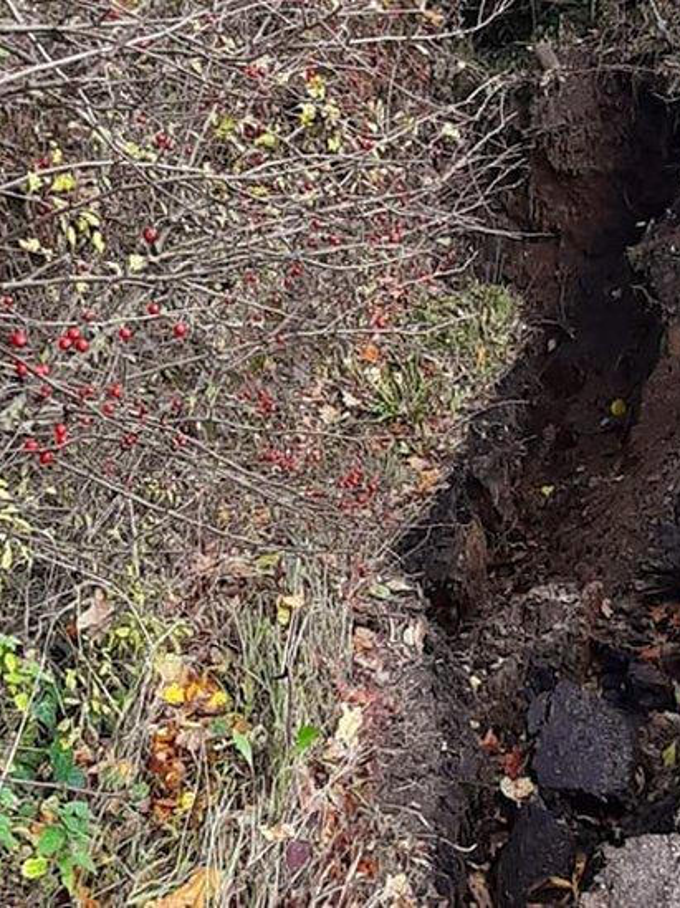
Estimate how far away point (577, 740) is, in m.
3.004
